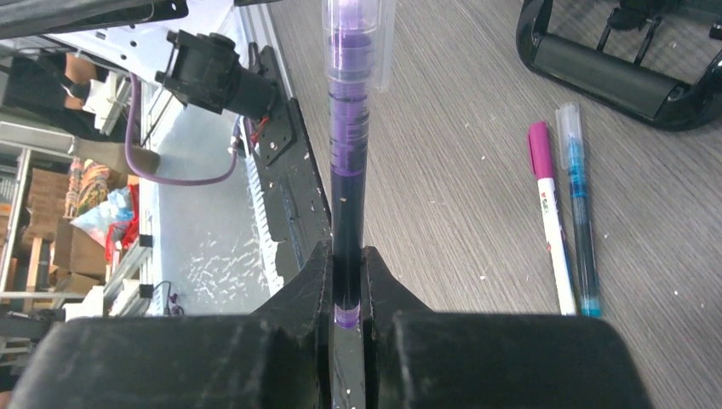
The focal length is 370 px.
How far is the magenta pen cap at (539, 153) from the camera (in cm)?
26.4
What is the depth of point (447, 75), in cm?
33.3
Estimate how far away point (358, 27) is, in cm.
7.3
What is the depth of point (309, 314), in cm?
7.8
